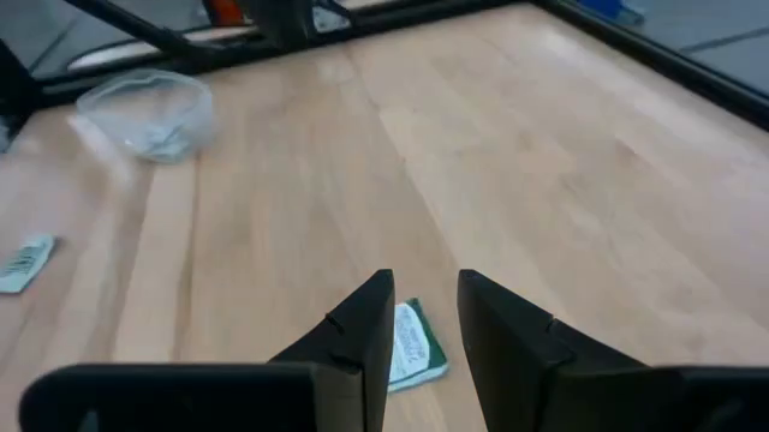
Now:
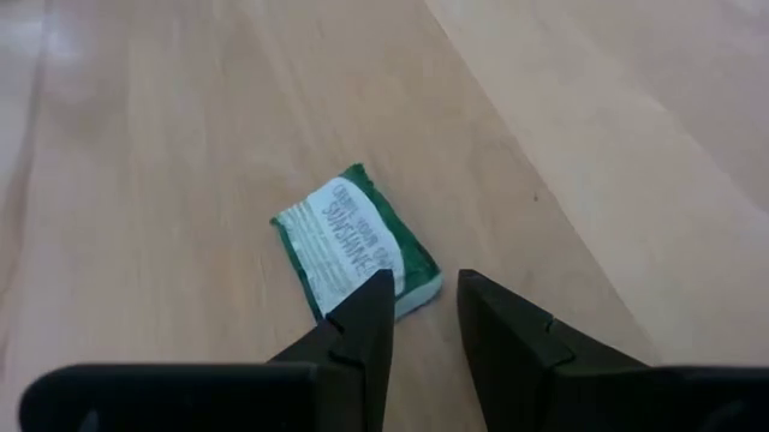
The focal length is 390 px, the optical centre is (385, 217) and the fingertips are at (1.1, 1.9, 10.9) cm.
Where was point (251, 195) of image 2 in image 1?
[326, 302]
